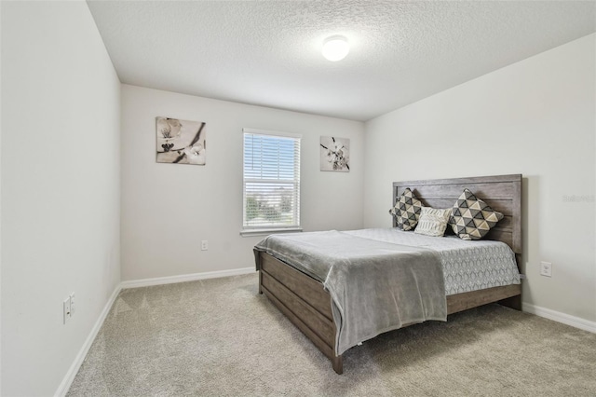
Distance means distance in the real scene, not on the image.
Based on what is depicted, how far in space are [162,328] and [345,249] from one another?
5.31ft

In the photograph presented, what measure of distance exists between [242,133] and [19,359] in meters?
3.26

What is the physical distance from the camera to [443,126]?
349 cm

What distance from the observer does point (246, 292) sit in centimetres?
316

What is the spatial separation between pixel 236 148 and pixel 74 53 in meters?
2.24

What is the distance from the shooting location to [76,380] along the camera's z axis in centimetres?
161

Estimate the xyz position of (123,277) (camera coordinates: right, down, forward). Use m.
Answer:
(-2.07, 0.93, 3.29)

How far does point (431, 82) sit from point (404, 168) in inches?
48.9

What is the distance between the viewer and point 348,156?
15.5 feet

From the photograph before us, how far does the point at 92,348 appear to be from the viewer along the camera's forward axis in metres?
1.96

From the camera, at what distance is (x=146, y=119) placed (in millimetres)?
3398

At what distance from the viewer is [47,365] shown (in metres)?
1.33

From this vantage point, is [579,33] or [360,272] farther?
[579,33]

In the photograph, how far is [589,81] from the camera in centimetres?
229

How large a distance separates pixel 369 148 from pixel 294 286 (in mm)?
3209

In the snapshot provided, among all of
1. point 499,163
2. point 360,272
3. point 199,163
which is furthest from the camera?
point 199,163

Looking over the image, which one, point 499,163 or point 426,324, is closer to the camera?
point 426,324

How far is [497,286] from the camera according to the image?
8.13 ft

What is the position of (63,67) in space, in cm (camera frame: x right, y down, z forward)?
(-129, -72, 153)

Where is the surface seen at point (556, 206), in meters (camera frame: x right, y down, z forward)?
(2.29, 0.07, 2.47)

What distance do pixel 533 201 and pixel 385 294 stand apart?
190cm

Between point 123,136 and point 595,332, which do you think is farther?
point 123,136

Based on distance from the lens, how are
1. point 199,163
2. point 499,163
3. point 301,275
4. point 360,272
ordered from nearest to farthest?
point 360,272 < point 301,275 < point 499,163 < point 199,163
